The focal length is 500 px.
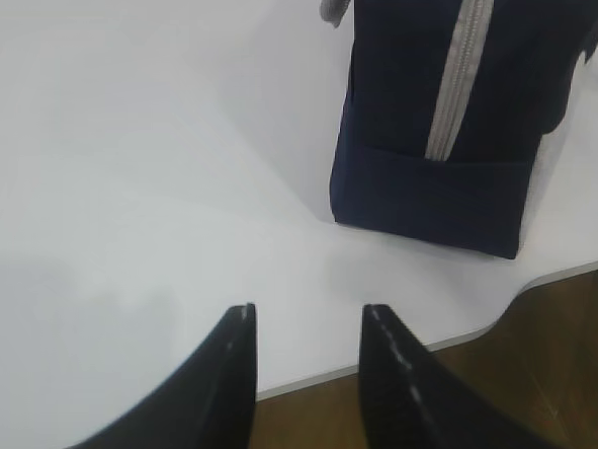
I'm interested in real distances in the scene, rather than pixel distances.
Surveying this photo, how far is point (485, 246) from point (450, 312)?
0.171ft

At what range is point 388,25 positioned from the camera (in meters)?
0.248

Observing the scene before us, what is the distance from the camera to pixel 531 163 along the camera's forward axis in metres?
0.292

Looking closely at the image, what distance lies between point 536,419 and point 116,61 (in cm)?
94.7

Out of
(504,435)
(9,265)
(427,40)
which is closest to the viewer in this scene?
(504,435)

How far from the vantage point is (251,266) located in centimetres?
37.5

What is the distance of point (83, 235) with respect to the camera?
39.4 centimetres

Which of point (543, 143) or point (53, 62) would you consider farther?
point (53, 62)

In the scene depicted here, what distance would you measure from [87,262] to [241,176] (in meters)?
0.137

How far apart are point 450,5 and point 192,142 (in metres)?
0.273

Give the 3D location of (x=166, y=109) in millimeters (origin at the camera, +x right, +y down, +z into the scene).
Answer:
(-126, -109, 471)

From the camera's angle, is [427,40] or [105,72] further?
[105,72]

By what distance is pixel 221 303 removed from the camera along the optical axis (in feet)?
1.177

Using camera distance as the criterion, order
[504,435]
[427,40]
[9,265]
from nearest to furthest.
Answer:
1. [504,435]
2. [427,40]
3. [9,265]

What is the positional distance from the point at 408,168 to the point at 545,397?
87.2 centimetres

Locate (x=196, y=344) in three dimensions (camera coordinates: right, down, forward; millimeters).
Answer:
(-70, 81, 343)

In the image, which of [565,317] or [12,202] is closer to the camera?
[12,202]

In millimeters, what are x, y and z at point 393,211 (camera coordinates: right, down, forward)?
(66, -9, 350)

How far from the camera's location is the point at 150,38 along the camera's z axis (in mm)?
534

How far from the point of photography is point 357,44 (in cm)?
26.4

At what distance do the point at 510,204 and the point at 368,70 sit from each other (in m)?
0.125

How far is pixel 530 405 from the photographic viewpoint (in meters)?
0.976

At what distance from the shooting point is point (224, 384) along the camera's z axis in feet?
0.270
